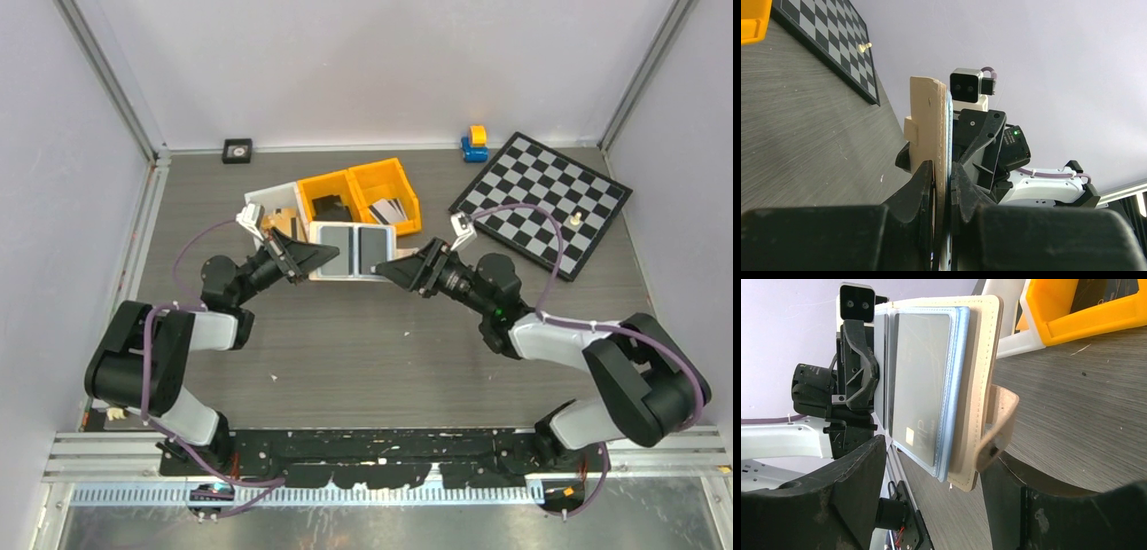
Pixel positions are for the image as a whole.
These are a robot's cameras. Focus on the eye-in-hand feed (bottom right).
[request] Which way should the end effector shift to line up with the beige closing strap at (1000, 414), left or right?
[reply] right
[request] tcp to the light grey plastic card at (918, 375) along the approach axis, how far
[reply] 23 millimeters
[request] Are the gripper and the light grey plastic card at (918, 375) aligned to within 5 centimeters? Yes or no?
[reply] yes
